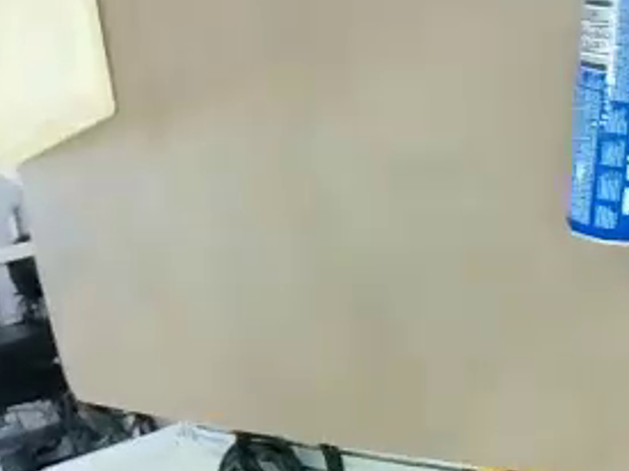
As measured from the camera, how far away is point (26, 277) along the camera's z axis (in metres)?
3.462

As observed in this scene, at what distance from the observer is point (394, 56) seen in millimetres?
525

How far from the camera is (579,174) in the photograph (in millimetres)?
381

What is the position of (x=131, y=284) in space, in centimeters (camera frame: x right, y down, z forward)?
(-20.0, 5.3, 89.4)

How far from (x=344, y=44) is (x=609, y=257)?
0.238m

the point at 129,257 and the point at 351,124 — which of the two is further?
the point at 129,257

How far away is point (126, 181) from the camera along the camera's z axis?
33.73 inches

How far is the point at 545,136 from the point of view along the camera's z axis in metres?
0.447

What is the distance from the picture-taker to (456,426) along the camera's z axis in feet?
1.817

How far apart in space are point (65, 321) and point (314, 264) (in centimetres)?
56.8

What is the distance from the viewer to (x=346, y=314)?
0.619m

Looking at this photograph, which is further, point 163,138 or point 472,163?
point 163,138

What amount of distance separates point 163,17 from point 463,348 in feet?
1.364

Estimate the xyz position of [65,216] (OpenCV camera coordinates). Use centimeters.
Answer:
(-31.1, -2.4, 101.0)

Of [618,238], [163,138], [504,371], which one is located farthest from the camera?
[163,138]

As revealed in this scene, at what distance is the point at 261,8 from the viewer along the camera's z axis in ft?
2.045

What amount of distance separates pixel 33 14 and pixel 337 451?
0.545 m

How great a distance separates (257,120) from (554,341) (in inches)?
11.96

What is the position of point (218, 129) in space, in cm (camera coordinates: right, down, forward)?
(-8.3, -9.0, 70.2)

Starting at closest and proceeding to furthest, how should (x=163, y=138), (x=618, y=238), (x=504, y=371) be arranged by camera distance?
(x=618, y=238), (x=504, y=371), (x=163, y=138)

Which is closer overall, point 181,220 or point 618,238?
point 618,238

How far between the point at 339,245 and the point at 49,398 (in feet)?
8.436

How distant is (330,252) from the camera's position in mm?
617
